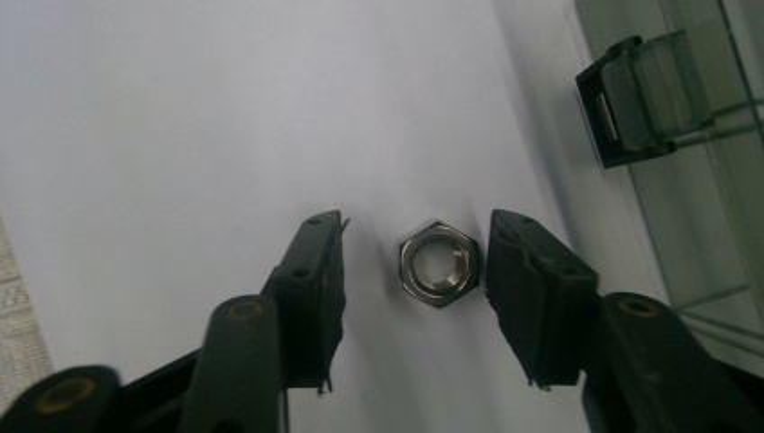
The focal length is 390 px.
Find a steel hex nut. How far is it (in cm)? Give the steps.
Location: (436, 293)
Opposite edges: (404, 287), (475, 240)
Apparent span = √((475 - 404)² + (287 - 240)²) = 85 px
Actual span ≈ 2.2 cm
Distance from the camera = focal length · actual span / apparent span = 390 · 2.2 / 85 = 10.1 cm
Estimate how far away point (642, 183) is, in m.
0.109
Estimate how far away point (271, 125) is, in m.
0.113
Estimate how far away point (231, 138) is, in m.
0.114
